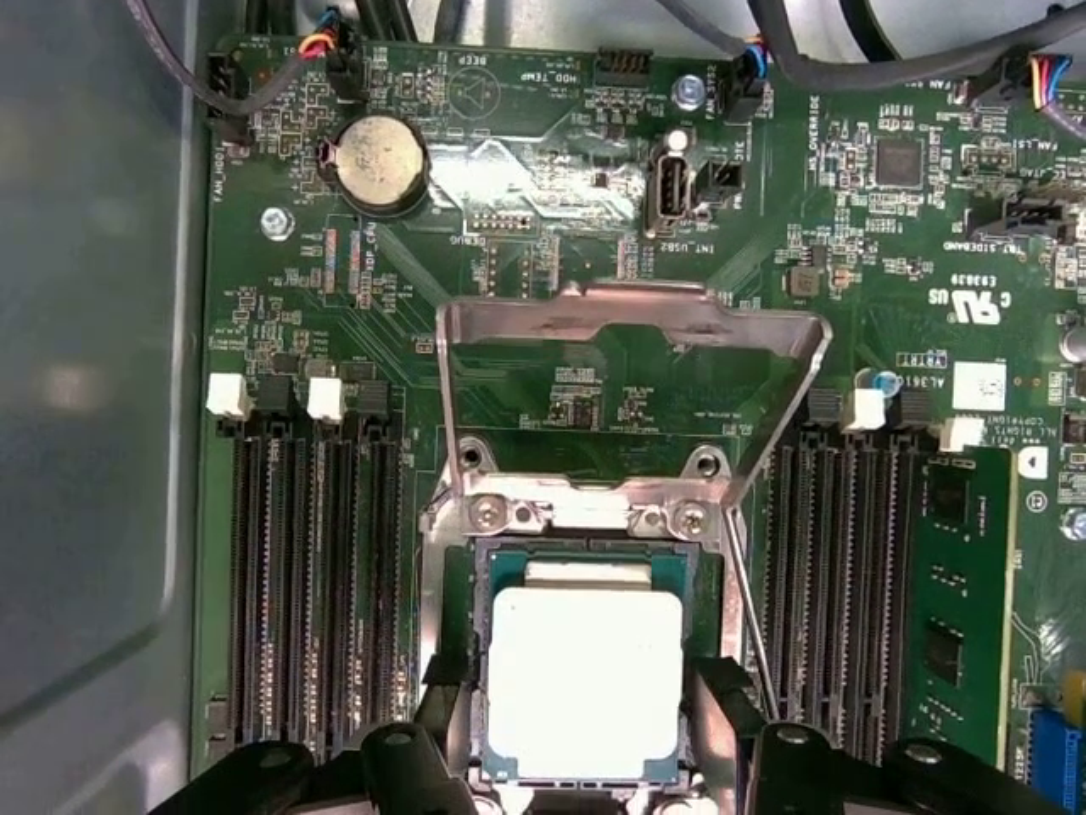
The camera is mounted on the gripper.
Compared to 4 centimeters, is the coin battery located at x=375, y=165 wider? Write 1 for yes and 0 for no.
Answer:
0
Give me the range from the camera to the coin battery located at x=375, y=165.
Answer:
approximately 15.0 centimeters
